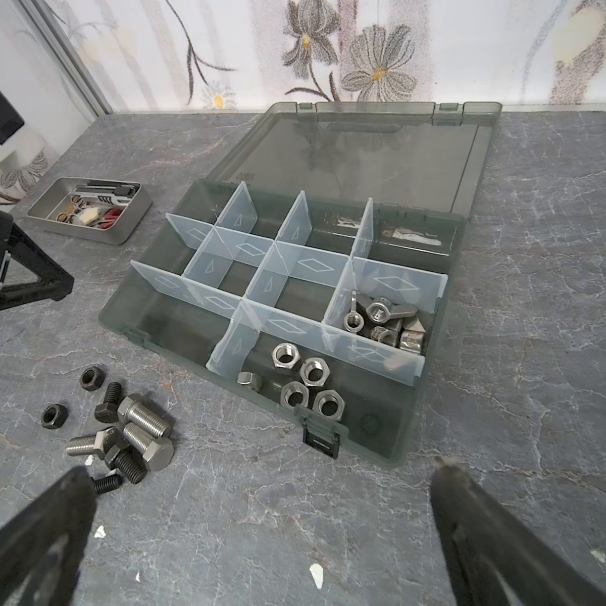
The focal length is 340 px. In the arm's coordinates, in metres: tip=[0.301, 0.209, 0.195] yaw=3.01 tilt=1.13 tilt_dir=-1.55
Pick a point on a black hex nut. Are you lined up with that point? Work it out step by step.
Black hex nut: pixel (92, 377)
Where the gripper would land if lowered straight down: (339, 539)
Offset right in the image ≈ -0.243 m
Offset up in the image ≈ 0.135 m
Image right, in the arm's axes = (cos(yaw), sin(yaw)) = (cos(3.01), sin(3.01)) = (-0.991, 0.131)
Image up, in the arm's axes = (-sin(yaw), cos(yaw)) = (-0.131, -0.991)
Move = offset right * image right + offset up * image up = -0.243 * (-0.991, 0.131) + 0.135 * (-0.131, -0.991) = (0.223, -0.166) m
New position = tip + move = (0.301, 0.209) + (0.223, -0.166) = (0.524, 0.043) m
Length of the move = sqrt(0.223^2 + (-0.166)^2) = 0.278 m
Lined up (within 0.02 m)? 0.278 >= 0.02, so no
